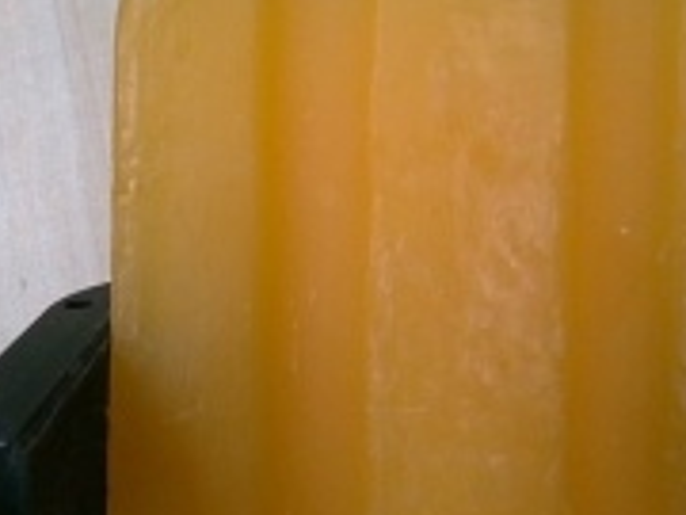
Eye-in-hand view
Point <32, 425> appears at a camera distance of 2.7 inches.
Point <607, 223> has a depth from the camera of 3.0 inches.
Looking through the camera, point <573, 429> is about 3.0 inches away.
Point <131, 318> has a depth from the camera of 3.0 inches.
